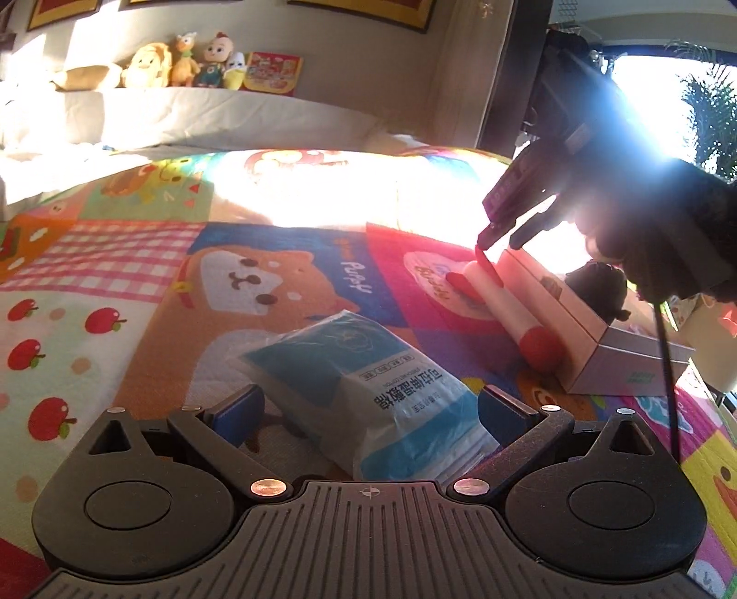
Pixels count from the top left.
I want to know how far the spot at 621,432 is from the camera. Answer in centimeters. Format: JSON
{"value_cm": 7.5}

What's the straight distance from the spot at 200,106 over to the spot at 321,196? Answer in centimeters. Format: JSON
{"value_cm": 119.9}

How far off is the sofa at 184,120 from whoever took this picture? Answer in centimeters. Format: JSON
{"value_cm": 115.3}

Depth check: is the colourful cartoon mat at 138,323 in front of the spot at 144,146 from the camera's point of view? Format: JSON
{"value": true}

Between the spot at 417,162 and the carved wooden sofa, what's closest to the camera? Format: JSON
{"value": null}

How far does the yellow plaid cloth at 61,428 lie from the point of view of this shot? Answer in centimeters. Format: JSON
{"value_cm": null}

